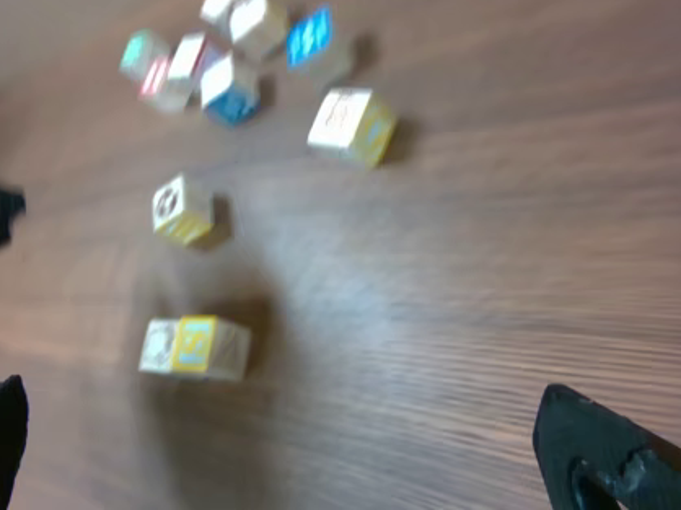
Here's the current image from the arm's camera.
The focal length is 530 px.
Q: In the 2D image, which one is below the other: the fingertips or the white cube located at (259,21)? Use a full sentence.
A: In the 2D image, the fingertips are below the white cube located at (259,21).
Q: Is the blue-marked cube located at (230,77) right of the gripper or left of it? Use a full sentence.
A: The blue-marked cube located at (230,77) lies to the gripper's left.
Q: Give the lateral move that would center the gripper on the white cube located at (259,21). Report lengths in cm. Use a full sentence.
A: The lateral offset of the white cube located at (259,21) from the gripper fingertips is 1.8 cm to the left.
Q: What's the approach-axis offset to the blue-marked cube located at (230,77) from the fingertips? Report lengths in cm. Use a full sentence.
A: The axial distance from the jaws to the blue-marked cube located at (230,77) is 30.6 cm.
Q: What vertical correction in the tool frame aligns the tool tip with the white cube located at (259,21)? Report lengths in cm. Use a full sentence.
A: The up/down offset of the white cube located at (259,21) from the tool axis, in the gripper frame, is 4.0 cm up.
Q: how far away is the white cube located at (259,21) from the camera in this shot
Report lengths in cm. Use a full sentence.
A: From the viewpoint of this photo, the white cube located at (259,21) is 37.9 cm away.
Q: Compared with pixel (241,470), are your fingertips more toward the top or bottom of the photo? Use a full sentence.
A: The fingertips are closer to the top edge than pixel (241,470).
